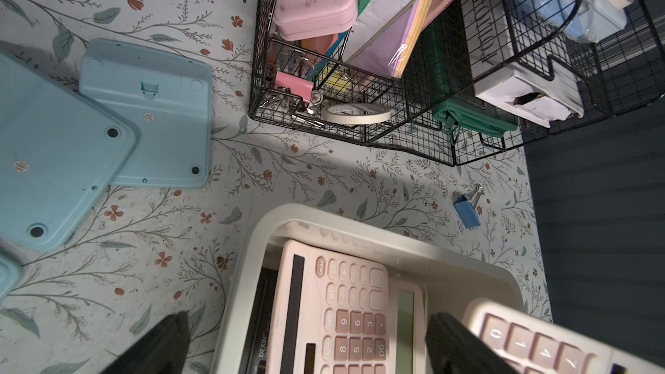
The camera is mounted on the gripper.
If this photo were rotated 90 degrees counterclockwise, would the pale blue tray seen at (152, 86) end up nearer the bottom or top? Answer in JSON. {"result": "bottom"}
If you guide a person facing the camera toward the pale blue tray seen at (152, 86) by clock directions, with 12 straight ahead, is it closer to 3 o'clock or 9 o'clock? Answer in JSON. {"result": "3 o'clock"}
